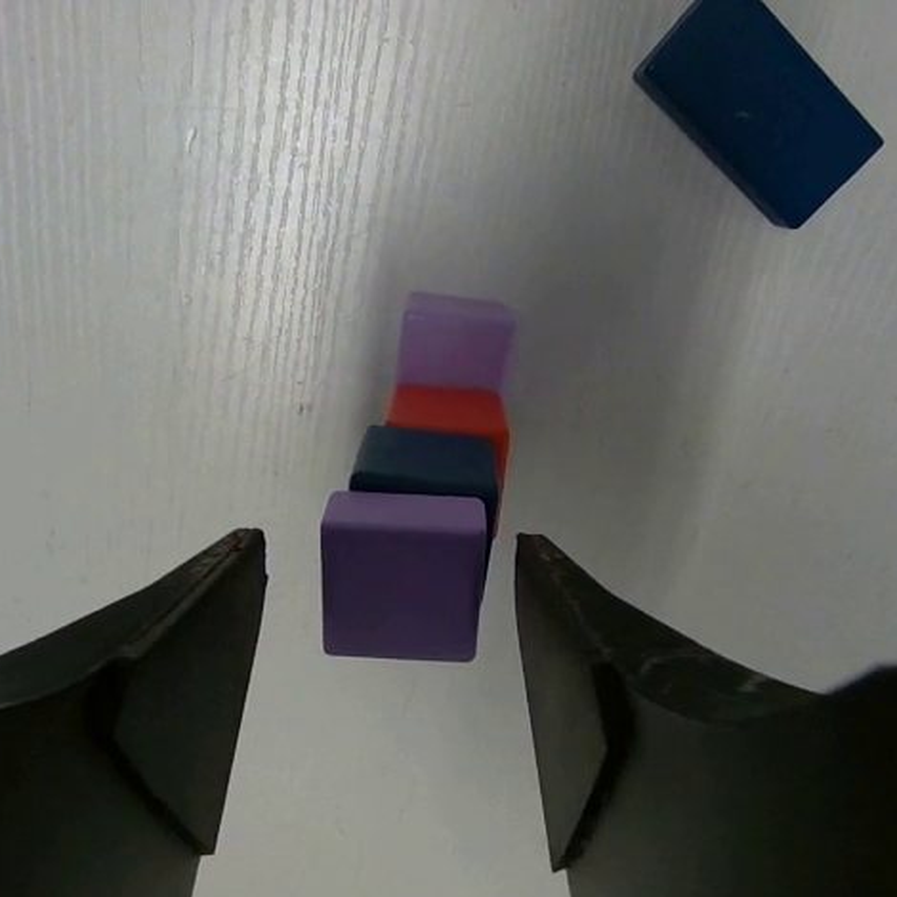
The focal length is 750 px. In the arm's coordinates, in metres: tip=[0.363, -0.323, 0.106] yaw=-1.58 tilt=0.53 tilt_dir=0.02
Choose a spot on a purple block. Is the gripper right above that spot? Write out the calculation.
Purple block: pixel (405, 575)
Spot straight below the gripper: (386, 549)
Offset right in the image ≈ 0.004 m
Offset up in the image ≈ 0.001 m
Image right, in the arm's axes = (cos(yaw), sin(yaw)) = (cos(-1.58), sin(-1.58)) = (-0.009, -1.000)
Image up, in the arm's axes = (-sin(yaw), cos(yaw)) = (1.000, -0.009)
Move = offset right × image right + offset up × image up = 0.004 × (-0.009, -1.000) + 0.001 × (1.000, -0.009) = (0.001, -0.004) m
New position = tip + move = (0.363, -0.323) + (0.001, -0.004) = (0.364, -0.327) m
Length of the move = √(0.001² + (-0.004)²) = 0.004 m
Lined up (within 0.02 m)? 0.004 < 0.02, so yes
